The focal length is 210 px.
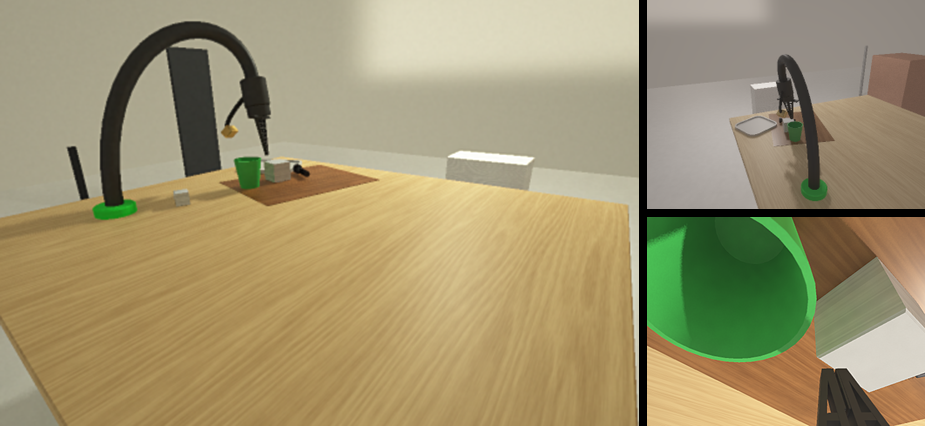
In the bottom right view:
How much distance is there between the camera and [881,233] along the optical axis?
5.48 inches

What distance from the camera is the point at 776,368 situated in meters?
0.25

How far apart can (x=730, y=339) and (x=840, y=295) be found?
3.43 inches

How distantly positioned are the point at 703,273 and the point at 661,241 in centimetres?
3.6

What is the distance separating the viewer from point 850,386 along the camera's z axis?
95 millimetres

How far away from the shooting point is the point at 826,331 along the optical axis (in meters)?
0.14

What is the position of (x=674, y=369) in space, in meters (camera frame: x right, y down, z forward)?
(-0.148, 0.064, 0.269)

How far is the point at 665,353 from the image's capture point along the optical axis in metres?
0.24

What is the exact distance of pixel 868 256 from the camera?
0.15m

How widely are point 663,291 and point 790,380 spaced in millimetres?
200

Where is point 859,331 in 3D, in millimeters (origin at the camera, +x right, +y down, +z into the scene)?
(42, 6, 122)

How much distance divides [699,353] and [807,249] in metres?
0.10

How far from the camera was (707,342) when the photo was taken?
0.11 meters

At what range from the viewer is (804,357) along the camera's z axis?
0.762 feet

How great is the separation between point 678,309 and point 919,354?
0.14 m

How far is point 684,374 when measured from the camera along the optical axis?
0.28 m

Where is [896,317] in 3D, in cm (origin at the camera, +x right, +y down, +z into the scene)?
(5.6, -0.2, 11.0)
